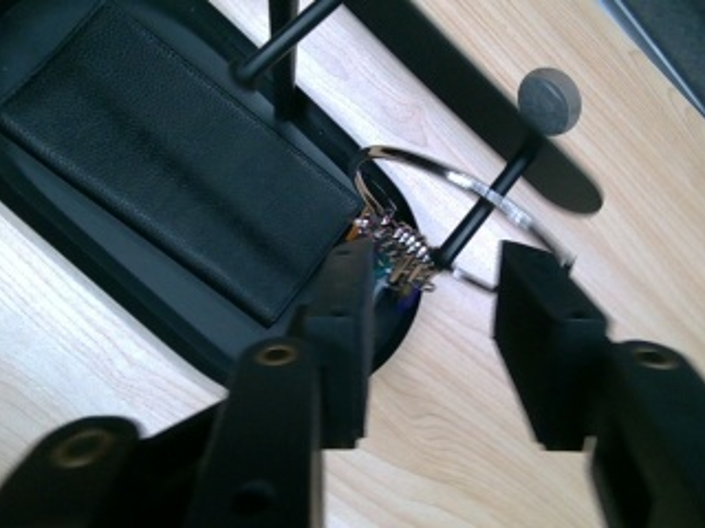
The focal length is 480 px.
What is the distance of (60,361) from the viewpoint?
28.9cm

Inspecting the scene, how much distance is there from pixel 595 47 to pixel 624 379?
35.9cm

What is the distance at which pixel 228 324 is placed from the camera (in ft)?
0.98

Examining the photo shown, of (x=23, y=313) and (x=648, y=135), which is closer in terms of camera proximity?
(x=23, y=313)

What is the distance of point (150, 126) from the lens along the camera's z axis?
299mm

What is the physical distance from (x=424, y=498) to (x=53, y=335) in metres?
0.24

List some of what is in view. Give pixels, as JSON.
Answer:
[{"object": "key ring", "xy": [448, 174]}, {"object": "peg", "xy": [503, 183]}]

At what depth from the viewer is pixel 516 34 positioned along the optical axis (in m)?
0.33

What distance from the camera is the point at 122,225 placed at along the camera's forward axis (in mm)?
296

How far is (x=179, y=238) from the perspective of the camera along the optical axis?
11.63 inches

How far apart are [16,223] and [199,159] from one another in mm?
107

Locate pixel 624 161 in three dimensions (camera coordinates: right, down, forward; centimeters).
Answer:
(20.2, -7.6, 33.8)

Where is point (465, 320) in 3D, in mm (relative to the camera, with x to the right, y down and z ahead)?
(77, 38, 318)

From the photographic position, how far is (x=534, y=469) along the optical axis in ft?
1.05

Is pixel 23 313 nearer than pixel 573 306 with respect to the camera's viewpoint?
No

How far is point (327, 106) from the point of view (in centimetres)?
31.6

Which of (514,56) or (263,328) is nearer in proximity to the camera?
(263,328)

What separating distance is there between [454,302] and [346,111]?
14.6 cm
